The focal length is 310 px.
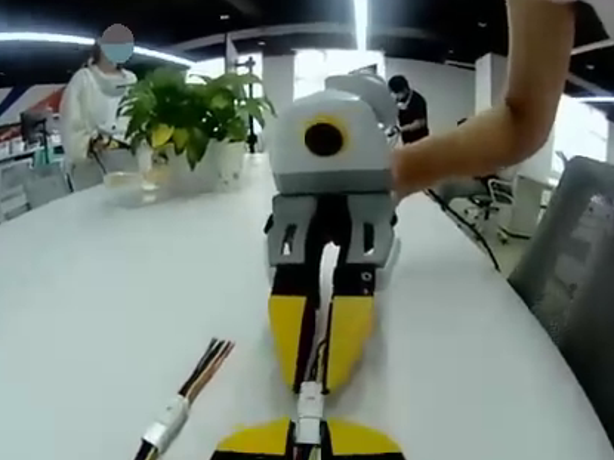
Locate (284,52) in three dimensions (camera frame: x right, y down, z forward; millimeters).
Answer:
(-415, -3316, 5115)

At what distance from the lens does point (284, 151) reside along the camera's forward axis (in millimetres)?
201

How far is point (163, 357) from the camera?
0.183 metres

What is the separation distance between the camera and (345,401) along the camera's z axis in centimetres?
15.4

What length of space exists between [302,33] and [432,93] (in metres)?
2.510

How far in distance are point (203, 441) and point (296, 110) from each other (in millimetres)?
196

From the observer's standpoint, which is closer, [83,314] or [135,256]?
[83,314]

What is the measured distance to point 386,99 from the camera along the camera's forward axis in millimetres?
203

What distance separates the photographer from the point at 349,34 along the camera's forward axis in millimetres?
4671

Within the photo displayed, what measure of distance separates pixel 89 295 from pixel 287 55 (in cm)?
588.4

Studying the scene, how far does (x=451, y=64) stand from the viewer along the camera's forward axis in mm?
4760

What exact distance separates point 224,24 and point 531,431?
18.595ft

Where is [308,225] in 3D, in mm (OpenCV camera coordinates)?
(1, -3, 200)

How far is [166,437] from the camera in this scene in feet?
0.399

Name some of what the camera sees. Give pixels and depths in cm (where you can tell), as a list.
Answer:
- spare cable (160, 428)
- white JST connector (309, 411): 11.8 cm
- worktop (18, 397)

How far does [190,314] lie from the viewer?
0.775 ft

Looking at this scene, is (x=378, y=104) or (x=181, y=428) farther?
(x=378, y=104)

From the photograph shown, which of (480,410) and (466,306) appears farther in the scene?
(466,306)
